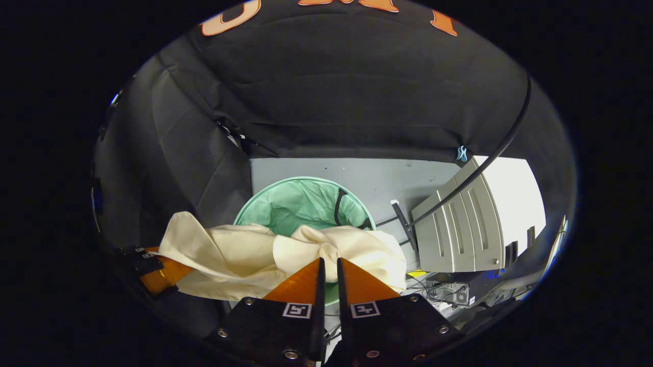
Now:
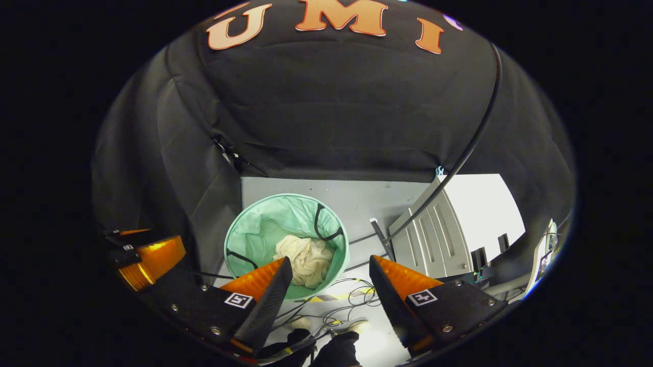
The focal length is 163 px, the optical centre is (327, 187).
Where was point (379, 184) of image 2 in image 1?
[399, 163]
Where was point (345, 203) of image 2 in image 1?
[364, 183]
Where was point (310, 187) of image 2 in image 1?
[325, 166]
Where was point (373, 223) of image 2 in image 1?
[394, 206]
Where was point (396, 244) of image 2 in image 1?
[419, 231]
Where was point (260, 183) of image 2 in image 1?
[271, 165]
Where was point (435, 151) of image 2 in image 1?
[458, 129]
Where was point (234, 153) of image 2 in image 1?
[240, 135]
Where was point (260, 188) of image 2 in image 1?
[271, 170]
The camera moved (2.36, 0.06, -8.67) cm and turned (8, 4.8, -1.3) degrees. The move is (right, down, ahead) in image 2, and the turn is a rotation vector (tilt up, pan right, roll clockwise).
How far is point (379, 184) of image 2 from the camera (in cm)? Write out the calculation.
Same point in image 1: (399, 163)
Lens distortion: small
With the camera's turn undone = (399, 163) rotated by (-8, -4.8, 1.3) degrees = (383, 188)
Parallax in x = 383 - 379 = 4 px, too small to triangulate
Depth by eye ≈ 123.0 cm
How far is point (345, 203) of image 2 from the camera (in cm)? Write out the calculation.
Same point in image 1: (364, 183)
Lens distortion: small
With the camera's turn undone = (364, 183) rotated by (-8, -4.8, 1.3) degrees = (350, 206)
Parallax in x = 350 - 345 = 5 px, too small to triangulate
Depth by eye ≈ 112.7 cm
